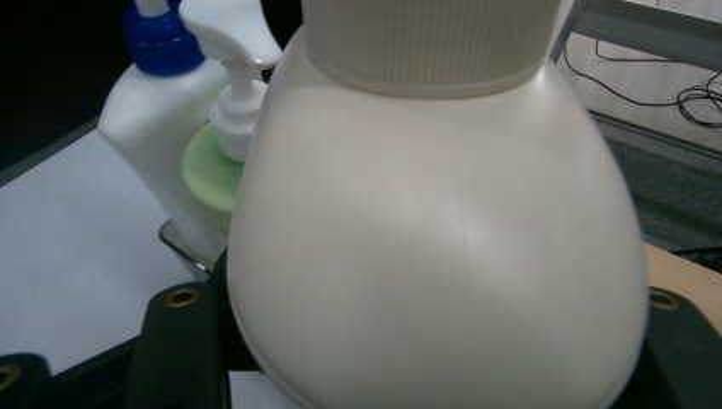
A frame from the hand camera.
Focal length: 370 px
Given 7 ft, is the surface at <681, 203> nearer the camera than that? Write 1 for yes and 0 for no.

1

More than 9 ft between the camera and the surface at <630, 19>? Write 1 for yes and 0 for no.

0

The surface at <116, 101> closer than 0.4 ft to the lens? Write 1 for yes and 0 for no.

0

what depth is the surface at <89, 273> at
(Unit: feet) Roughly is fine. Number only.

1

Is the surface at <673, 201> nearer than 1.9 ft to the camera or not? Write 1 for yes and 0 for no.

0

